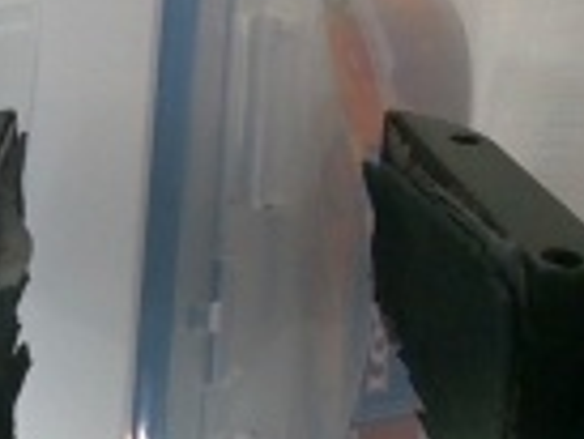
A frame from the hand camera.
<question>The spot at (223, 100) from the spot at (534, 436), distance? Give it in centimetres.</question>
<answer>Approximately 3.9 cm.</answer>
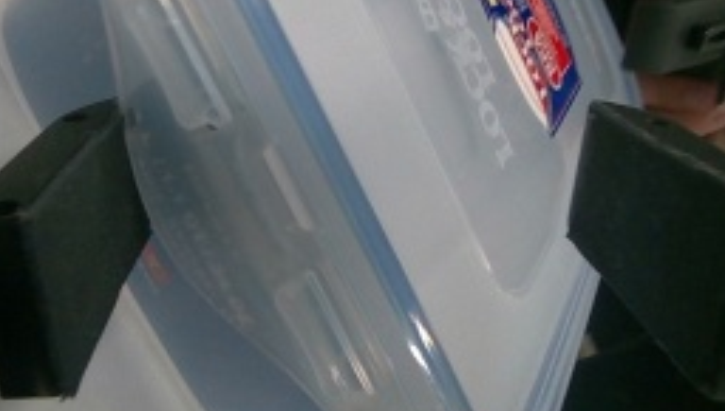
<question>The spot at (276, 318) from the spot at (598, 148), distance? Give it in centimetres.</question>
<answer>Approximately 5.9 cm.</answer>
